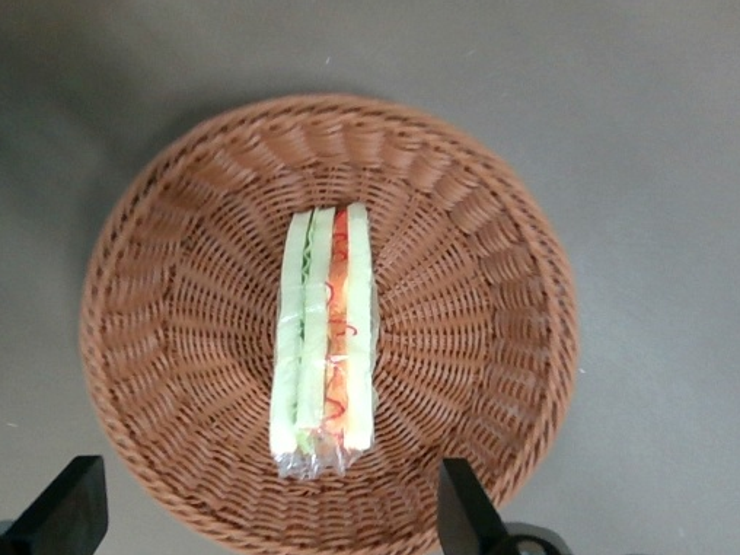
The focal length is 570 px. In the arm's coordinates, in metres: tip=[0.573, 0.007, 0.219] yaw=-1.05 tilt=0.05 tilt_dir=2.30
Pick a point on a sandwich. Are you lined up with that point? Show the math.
Sandwich: at (322, 350)
Where the gripper would land: (305, 345)
Offset right in the picture ≈ 0.008 m
Offset up in the picture ≈ -0.002 m
Picture right, in the arm's axes = (cos(yaw), sin(yaw)) = (cos(-1.05), sin(-1.05)) = (0.498, -0.867)
Picture up, in the arm's axes = (-sin(yaw), cos(yaw)) = (0.867, 0.498)
Move = offset right × picture right + offset up × picture up = 0.008 × (0.498, -0.867) + (-0.002) × (0.867, 0.498) = (0.002, -0.008) m
New position = tip + move = (0.573, 0.007) + (0.002, -0.008) = (0.575, -0.001) m
Length of the move = √(0.002² + (-0.008)²) = 0.008 m
Lined up (within 0.02 m)? 0.008 < 0.02, so yes
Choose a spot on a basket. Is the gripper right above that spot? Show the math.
Basket: at (155, 364)
Where the gripper would land: (305, 345)
Offset right in the picture ≈ -0.107 m
Offset up in the picture ≈ -0.038 m
Picture right, in the arm's axes = (cos(yaw), sin(yaw)) = (cos(-1.05), sin(-1.05)) = (0.498, -0.867)
Picture up, in the arm's axes = (-sin(yaw), cos(yaw)) = (0.867, 0.498)
Move = offset right × picture right + offset up × picture up = -0.107 × (0.498, -0.867) + (-0.038) × (0.867, 0.498) = (-0.086, 0.074) m
New position = tip + move = (0.573, 0.007) + (-0.086, 0.074) = (0.487, 0.081) m
Length of the move = √((-0.086)² + 0.074²) = 0.113 m
Lined up (within 0.02 m)? 0.113 ≥ 0.02, so no
